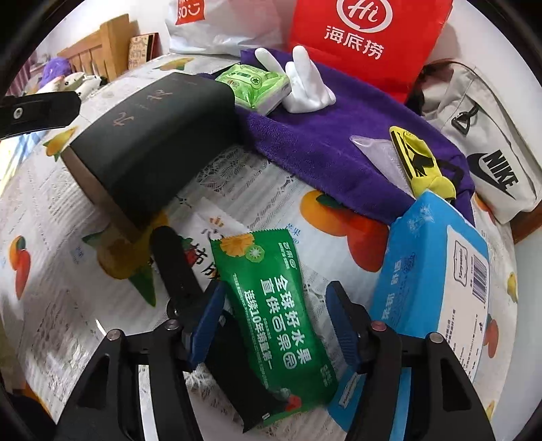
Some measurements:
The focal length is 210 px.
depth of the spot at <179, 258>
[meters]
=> Roughly 0.121 metres from the viewpoint.
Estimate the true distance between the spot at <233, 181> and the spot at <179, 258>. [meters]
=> Around 0.073 metres, point to point.
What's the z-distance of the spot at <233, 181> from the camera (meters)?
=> Depth: 0.159 metres.
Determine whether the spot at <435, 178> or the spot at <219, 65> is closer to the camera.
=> The spot at <435, 178> is nearer the lens.
